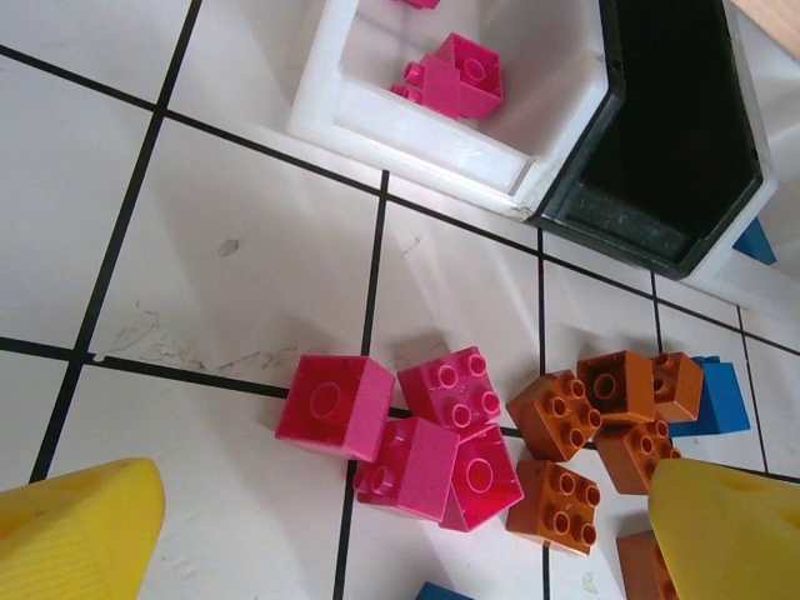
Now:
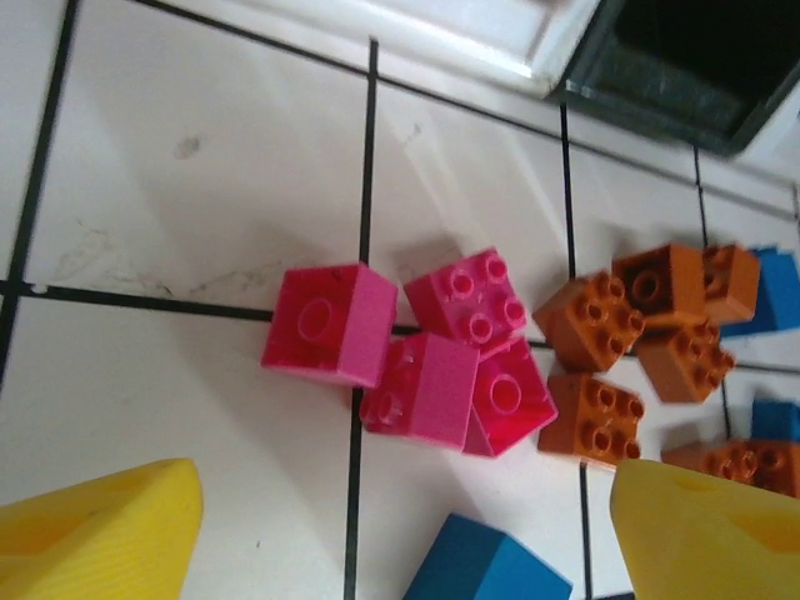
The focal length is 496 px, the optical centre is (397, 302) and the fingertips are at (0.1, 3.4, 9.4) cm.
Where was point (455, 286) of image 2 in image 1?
[442, 378]
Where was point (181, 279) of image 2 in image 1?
[213, 356]
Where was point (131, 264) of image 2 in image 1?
[174, 341]
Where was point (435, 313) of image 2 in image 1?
[424, 400]
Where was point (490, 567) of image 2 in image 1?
out of view
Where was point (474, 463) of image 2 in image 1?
[449, 536]
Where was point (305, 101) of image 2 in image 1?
[327, 213]
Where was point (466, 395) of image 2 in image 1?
[447, 474]
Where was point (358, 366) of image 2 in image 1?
[359, 443]
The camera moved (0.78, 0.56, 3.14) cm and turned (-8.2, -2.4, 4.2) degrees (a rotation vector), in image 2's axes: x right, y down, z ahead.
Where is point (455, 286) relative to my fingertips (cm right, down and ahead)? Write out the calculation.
In image 1: (442, 378)
Lens distortion: small
Without the rotation = (442, 378) rotated by (8.2, 2.4, -4.2) degrees = (465, 302)
Parallax in y = 302 - 286 = 16 px
Pixels from centre = 302 - 302 = 0 px
Depth = (focal length * move down - pixels from centre * move ahead) / parallax = (496 * 0.56 - 0 * 3.14) / 16 = (277.76 - 0) / 16 = 277.76 / 16 = 17.4 cm
Right of the camera = (x - centre x) * depth / focal length = (455 - 397) * 17.4 / 496 = 2.0 cm
Down from the camera = (y - centre y) * depth / focal length = (286 - 302) * 17.4 / 496 = -0.6 cm
From the fingertips = (right, down, depth) - fingertips = (2.0, -0.6, 17.4) - (0.1, 3.4, 9.4) = (1.9, -4.0, 8.0) cm
If I closed now, would that point be between the fingertips? no
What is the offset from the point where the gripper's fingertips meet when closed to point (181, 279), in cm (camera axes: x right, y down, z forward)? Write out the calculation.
In image 1: (213, 356)
Lens distortion: small
Without the rotation = (213, 356) rotated by (8.2, 2.4, -4.2) degrees = (239, 297)
Parallax in x = 239 - 181 = 58 px
Pixels from centre = 239 - 397 = -158 px
Depth = (focal length * move right - pixels from centre * move ahead) / parallax = (496 * 0.78 - (-158) * 3.14) / 58 = (386.88 - (-496.12)) / 58 = 883 / 58 = 15.2 cm
Right of the camera = (x - centre x) * depth / focal length = (181 - 397) * 15.2 / 496 = -6.6 cm
Down from the camera = (y - centre y) * depth / focal length = (279 - 302) * 15.2 / 496 = -0.7 cm
From the fingertips = (right, down, depth) - fingertips = (-6.6, -0.7, 15.2) - (0.1, 3.4, 9.4) = (-6.7, -4.1, 5.8) cm
If I closed now, would that point be between the fingertips? no
